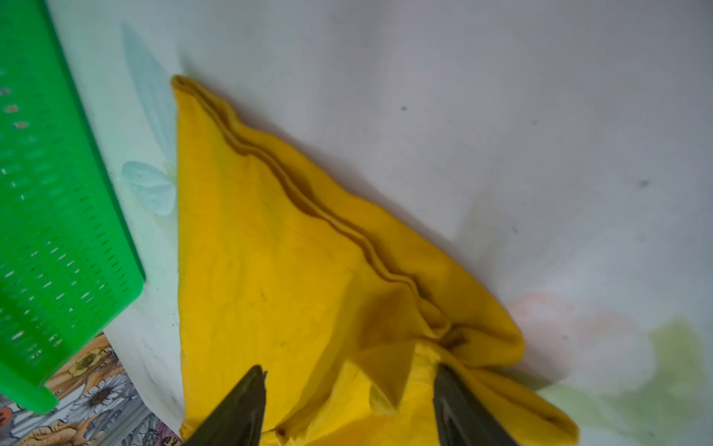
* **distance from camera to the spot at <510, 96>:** 63 millimeters
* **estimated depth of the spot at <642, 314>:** 72 millimeters
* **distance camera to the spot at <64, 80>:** 139 millimeters
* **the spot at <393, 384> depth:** 82 millimeters
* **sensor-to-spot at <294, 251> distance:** 114 millimeters
